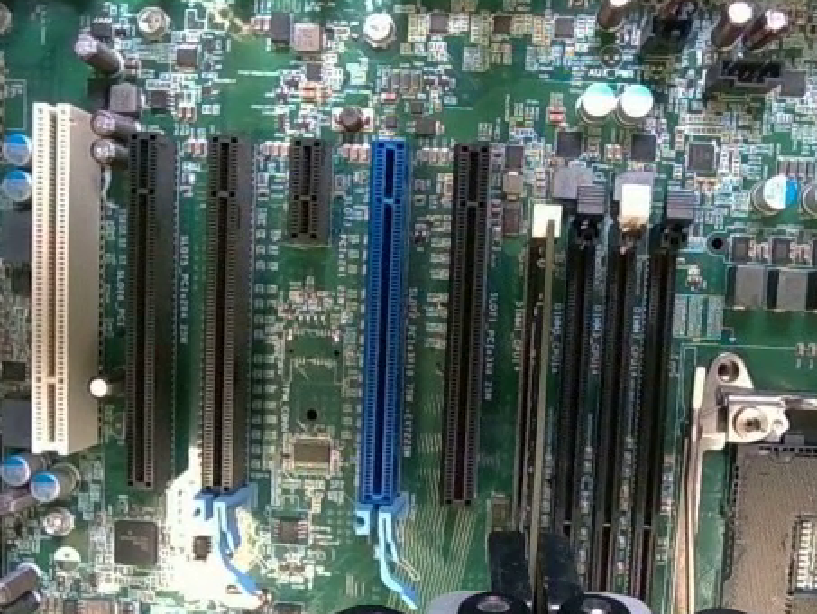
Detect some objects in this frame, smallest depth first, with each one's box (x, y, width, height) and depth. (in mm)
white plastic connector: [619, 182, 34, 49]; 160 mm
white plastic connector: [31, 103, 70, 352]; 167 mm

